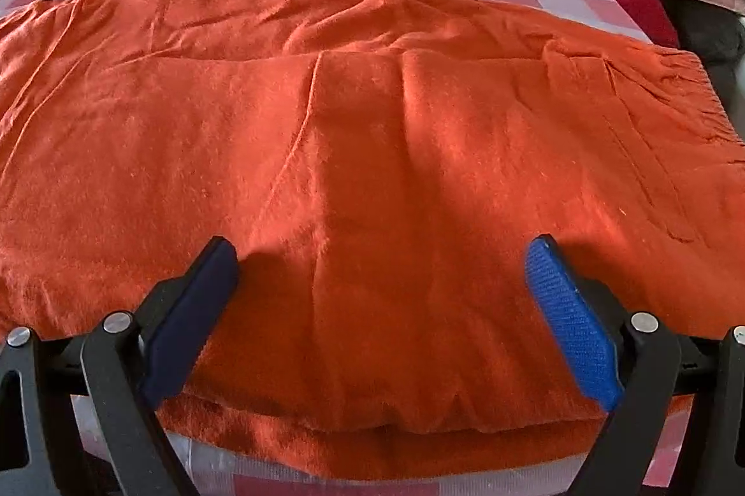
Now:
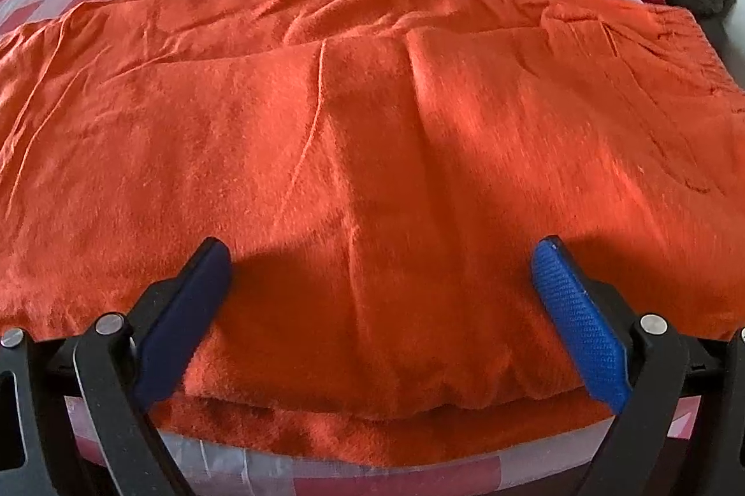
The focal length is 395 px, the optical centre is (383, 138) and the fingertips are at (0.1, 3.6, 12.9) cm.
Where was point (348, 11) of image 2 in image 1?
[350, 25]
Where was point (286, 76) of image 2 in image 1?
[280, 85]
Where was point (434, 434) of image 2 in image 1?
[376, 451]
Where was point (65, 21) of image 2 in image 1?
[78, 3]
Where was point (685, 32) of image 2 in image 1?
[690, 77]
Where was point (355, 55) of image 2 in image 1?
[349, 70]
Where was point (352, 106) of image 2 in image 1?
[339, 120]
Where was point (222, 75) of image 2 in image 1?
[219, 77]
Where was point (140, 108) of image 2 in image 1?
[137, 99]
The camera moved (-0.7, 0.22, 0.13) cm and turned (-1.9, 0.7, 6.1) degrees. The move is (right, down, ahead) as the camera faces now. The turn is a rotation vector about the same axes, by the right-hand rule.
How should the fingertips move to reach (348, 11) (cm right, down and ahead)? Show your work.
Same point in image 1: (350, 25)
Lens distortion: small
Without the rotation = (350, 25) rotated by (1.9, -0.7, -6.1) degrees = (332, 15)
Parallax in x = 332 - 348 = -16 px
Pixels from centre = 332 - 383 = -51 px
Depth = (focal length * move right - pixels from centre * move ahead) / parallax = (395 * (-0.7) - (-51) * 0.13) / (-16) = (-276.5 - (-6.63)) / (-16) = -269.87 / (-16) = 16.9 cm
Right of the camera: about -1.5 cm
Down from the camera: about -5.7 cm
From the fingertips = (right, down, depth) - fingertips = (-1.5, -5.7, 16.9) - (0.1, 3.6, 12.9) = (-1.6, -9.3, 4.0) cm
Between the fingers? no
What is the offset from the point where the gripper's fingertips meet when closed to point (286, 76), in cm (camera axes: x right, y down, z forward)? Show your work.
Same point in image 1: (280, 85)
Lens distortion: small
Without the rotation = (280, 85) rotated by (1.9, -0.7, -6.1) degrees = (269, 83)
Parallax in x = 269 - 286 = -17 px
Pixels from centre = 269 - 383 = -114 px
Depth = (focal length * move right - pixels from centre * move ahead) / parallax = (395 * (-0.7) - (-114) * 0.13) / (-17) = (-276.5 - (-14.82)) / (-17) = -261.68 / (-17) = 15.4 cm
Right of the camera = (x - centre x) * depth / focal length = (286 - 383) * 15.4 / 395 = -3.8 cm
Down from the camera = (y - centre y) * depth / focal length = (76 - 138) * 15.4 / 395 = -2.4 cm
From the fingertips = (right, down, depth) - fingertips = (-3.8, -2.4, 15.4) - (0.1, 3.6, 12.9) = (-3.9, -6.0, 2.5) cm
Between the fingers? no
